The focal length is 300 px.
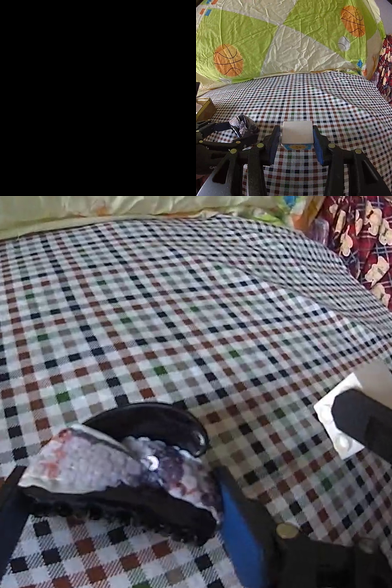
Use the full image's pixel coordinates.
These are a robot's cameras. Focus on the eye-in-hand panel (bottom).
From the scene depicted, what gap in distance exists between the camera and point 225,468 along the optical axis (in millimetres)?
114

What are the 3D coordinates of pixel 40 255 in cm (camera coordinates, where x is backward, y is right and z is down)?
(-21.8, -12.9, -12.2)

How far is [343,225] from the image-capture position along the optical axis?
0.51 meters

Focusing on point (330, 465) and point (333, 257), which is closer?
point (330, 465)

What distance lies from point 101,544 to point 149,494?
0.110ft

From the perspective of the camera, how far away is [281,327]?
232 millimetres

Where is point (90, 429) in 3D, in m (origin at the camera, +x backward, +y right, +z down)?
(-0.098, -0.036, 0.013)

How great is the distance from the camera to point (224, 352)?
0.627 ft

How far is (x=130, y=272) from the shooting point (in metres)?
0.23

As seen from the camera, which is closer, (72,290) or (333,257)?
(72,290)

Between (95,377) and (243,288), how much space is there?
16.3cm

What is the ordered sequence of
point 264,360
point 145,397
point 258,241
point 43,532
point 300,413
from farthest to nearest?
1. point 258,241
2. point 264,360
3. point 300,413
4. point 145,397
5. point 43,532

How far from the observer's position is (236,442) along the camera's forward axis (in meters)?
0.15

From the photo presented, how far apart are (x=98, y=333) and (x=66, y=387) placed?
4.5 centimetres

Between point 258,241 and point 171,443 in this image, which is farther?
point 258,241

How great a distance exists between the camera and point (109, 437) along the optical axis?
3.90 inches

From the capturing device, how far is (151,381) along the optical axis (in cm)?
16.0

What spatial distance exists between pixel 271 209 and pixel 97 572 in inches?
19.60

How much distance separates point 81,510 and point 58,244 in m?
0.25

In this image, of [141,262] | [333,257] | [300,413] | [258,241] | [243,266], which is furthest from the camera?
[333,257]

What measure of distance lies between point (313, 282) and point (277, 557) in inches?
12.55

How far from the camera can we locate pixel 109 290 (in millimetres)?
206

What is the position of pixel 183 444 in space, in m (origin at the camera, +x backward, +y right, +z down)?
(-0.104, -0.004, 0.018)
